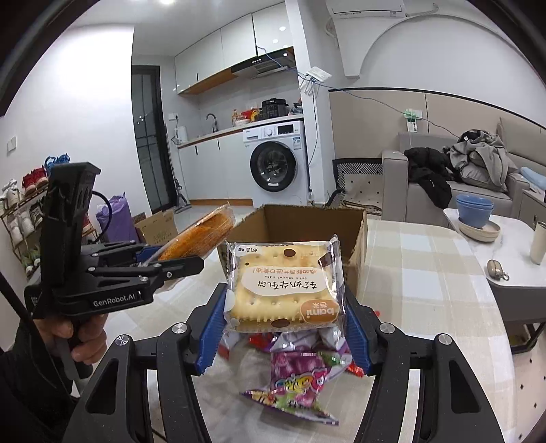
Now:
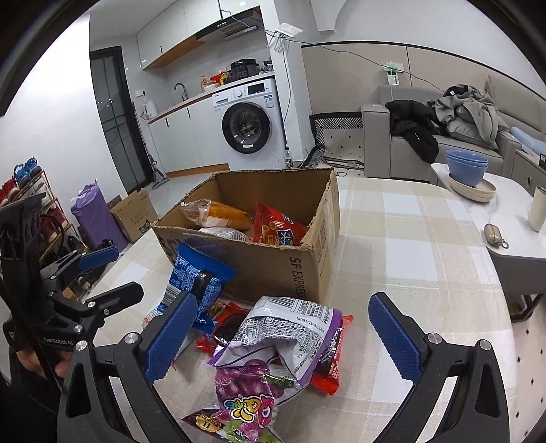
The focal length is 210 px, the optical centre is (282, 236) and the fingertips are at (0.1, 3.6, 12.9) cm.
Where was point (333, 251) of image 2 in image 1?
[362, 277]
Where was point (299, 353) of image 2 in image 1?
[340, 339]
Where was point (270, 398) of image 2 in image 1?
[323, 371]
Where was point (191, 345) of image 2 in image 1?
[241, 341]
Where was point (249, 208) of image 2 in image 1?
[292, 237]
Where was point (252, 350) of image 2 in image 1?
[300, 337]
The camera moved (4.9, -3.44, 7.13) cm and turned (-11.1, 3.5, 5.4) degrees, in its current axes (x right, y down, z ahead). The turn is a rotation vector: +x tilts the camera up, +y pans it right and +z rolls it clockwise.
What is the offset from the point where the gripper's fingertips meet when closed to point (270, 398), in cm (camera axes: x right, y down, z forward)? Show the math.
In image 1: (323, 371)
Lens distortion: too large to triangulate
Estimated depth ≈ 13.3 cm
Right of the camera ≈ -1.0 cm
Down from the camera ≈ 13.3 cm
From the fingertips = (right, down, depth) - fingertips = (-1.0, 13.3, 13.3) - (0.1, 3.6, 12.9) = (-1.1, 9.7, 0.4) cm
Between the fingers? no
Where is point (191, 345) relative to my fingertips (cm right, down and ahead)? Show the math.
In image 1: (241, 341)
Lens distortion: too large to triangulate
Estimated depth ≈ 22.1 cm
Right of the camera ≈ -11.5 cm
Down from the camera ≈ 13.8 cm
From the fingertips = (right, down, depth) - fingertips = (-11.5, 13.8, 22.1) - (0.1, 3.6, 12.9) = (-11.6, 10.2, 9.2) cm
Between the fingers? no
